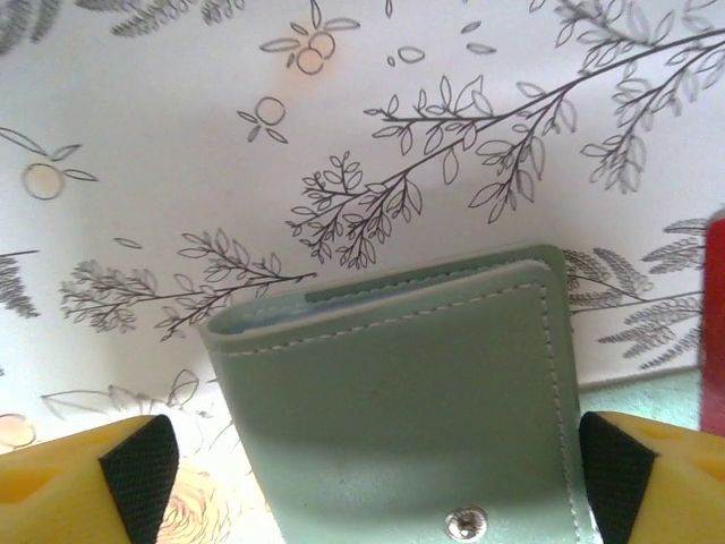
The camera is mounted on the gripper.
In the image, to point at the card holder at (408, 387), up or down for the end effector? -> Up
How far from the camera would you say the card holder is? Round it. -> 3 inches
